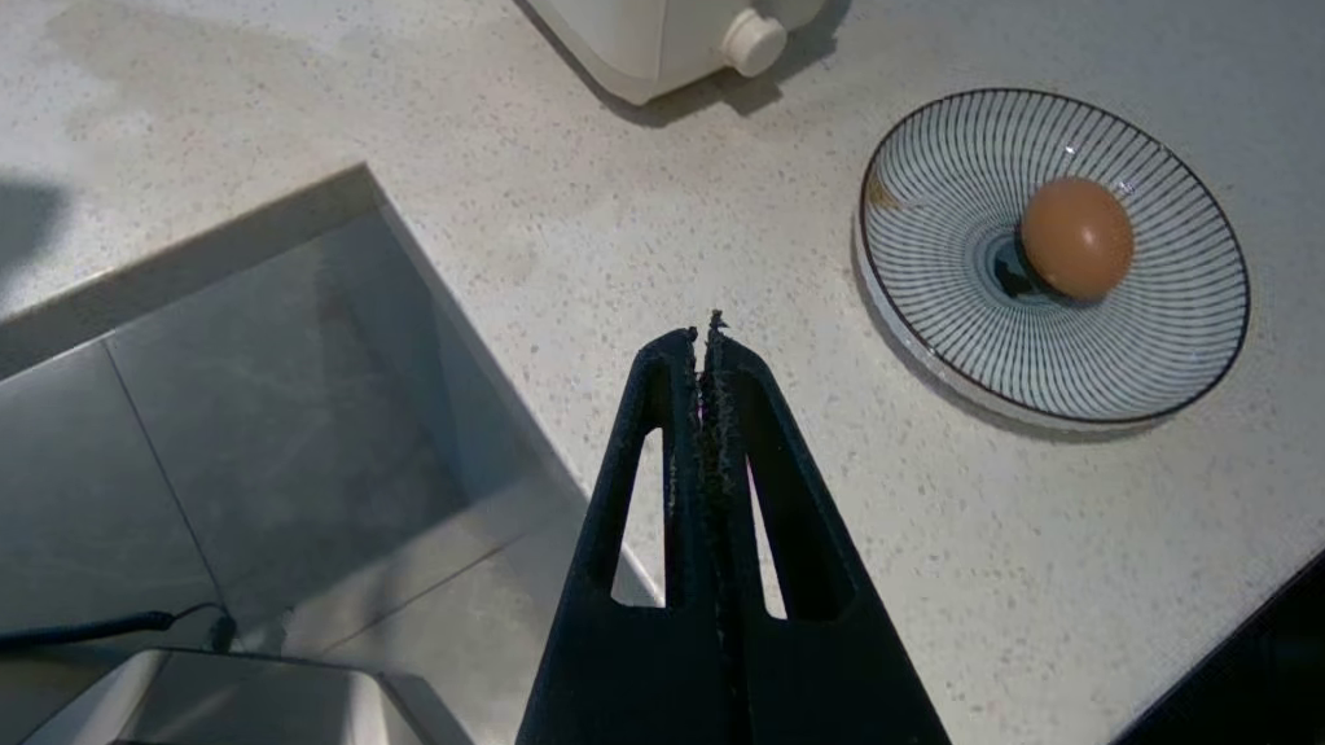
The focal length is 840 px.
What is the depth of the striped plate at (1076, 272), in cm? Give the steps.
True span ~ 17.6 cm
Edge pixels: (863, 187), (1242, 338)
Apparent span = sqrt((1242 - 863)**2 + (338 - 187)**2) = 408 px
Distance from the camera = focal length * true span / apparent span = 840 * 17.6 / 408 = 36.2 cm
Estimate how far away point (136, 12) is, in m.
0.419
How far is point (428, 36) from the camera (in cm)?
43.2
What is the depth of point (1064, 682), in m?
0.321
